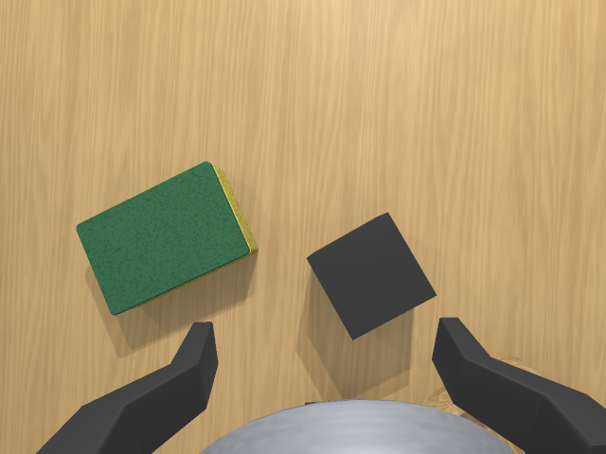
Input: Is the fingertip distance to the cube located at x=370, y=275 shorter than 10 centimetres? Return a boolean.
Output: True
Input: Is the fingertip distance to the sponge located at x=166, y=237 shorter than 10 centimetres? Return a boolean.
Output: False
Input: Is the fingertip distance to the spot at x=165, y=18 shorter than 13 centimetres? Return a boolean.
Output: False
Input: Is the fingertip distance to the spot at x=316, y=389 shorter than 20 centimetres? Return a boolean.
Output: True
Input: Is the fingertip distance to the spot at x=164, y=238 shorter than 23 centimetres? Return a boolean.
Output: True
